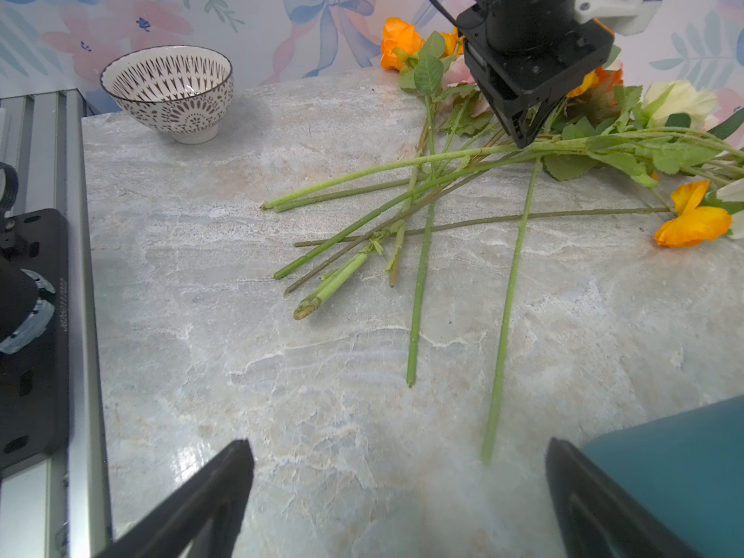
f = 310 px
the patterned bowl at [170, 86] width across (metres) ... 0.12
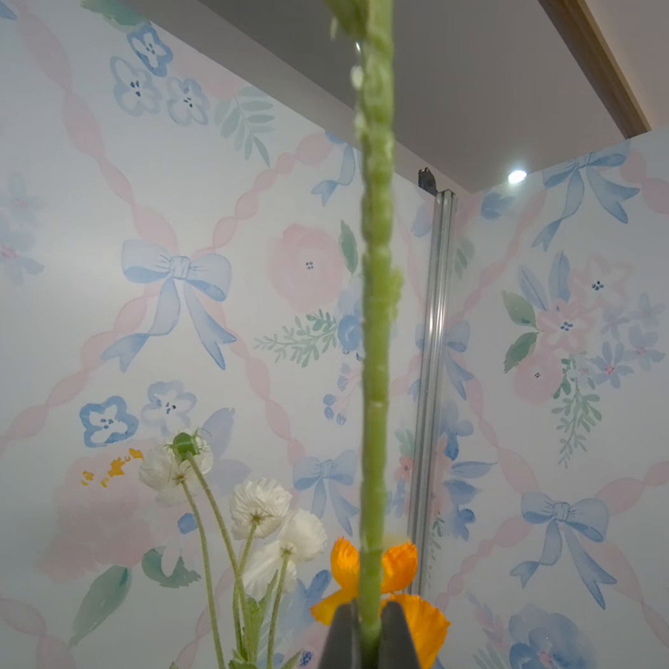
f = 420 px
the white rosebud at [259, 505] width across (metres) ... 0.05
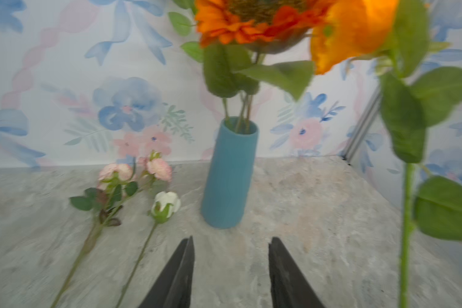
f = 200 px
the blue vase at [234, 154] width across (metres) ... 0.08
